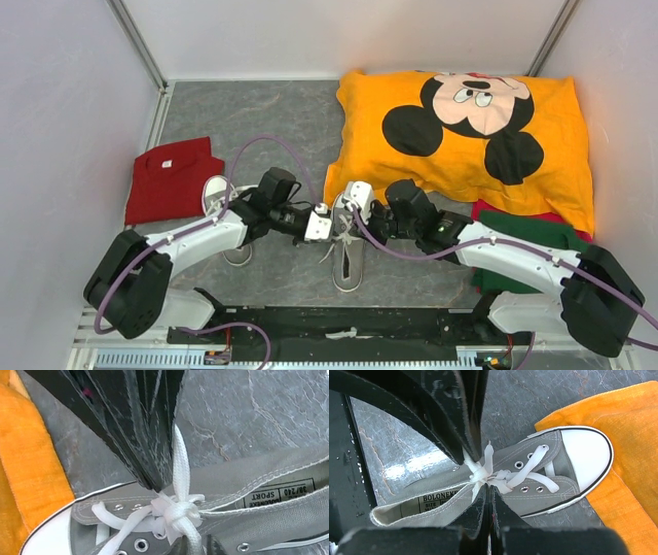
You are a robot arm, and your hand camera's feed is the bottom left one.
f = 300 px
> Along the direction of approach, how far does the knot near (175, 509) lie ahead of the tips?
14 mm
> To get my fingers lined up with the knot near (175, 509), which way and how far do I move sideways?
left: 11 mm
